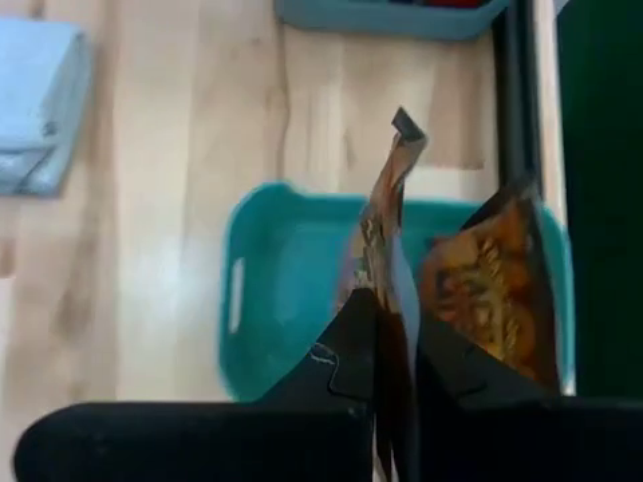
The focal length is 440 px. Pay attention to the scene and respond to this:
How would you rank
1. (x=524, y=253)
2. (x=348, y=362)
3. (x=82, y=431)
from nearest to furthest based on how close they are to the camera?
(x=82, y=431) → (x=348, y=362) → (x=524, y=253)

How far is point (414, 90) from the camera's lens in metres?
0.265

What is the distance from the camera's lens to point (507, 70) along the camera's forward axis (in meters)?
0.258

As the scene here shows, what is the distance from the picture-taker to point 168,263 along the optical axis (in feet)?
0.812

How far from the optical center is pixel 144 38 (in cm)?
26.3

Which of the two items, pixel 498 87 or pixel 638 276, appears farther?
pixel 638 276

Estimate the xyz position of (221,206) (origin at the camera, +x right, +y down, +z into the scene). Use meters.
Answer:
(-0.056, -0.020, 0.252)

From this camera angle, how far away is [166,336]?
0.243 m

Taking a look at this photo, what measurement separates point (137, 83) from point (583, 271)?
557mm

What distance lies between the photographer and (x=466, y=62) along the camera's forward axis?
268 mm

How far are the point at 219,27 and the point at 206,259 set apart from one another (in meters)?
0.141

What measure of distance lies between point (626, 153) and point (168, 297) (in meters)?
0.511

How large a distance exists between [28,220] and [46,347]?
7.0 cm

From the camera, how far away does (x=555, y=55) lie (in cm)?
26.4

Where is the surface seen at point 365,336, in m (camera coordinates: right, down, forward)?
(0.008, 0.017, 0.079)

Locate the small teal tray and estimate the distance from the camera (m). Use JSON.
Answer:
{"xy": [271, 315], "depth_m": 0.242}

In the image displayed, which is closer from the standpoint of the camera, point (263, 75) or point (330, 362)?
point (330, 362)

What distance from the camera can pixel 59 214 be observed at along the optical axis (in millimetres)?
249

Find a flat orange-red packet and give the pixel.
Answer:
[383,255]
